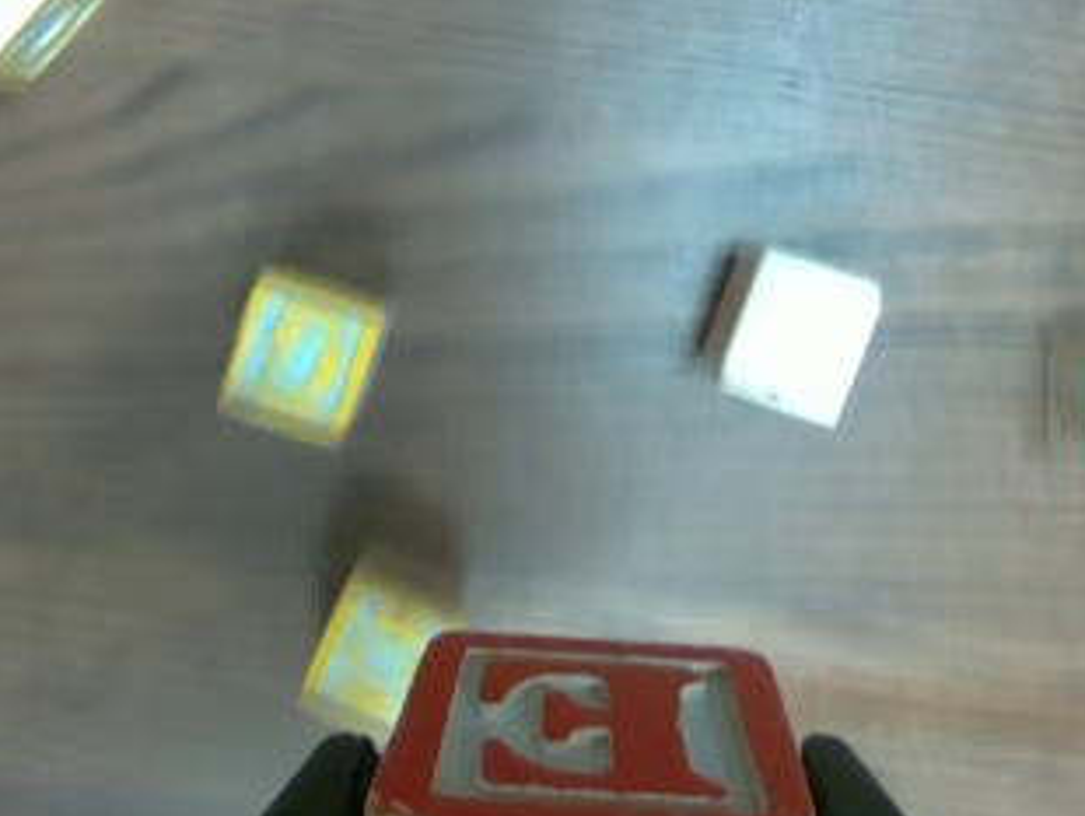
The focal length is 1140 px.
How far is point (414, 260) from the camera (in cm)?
28.4
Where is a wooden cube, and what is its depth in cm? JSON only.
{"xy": [589, 803], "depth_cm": 7.8}
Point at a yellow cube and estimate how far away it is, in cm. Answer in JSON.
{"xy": [309, 344], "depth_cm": 25.5}
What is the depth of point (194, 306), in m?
0.283
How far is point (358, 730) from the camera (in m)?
0.304
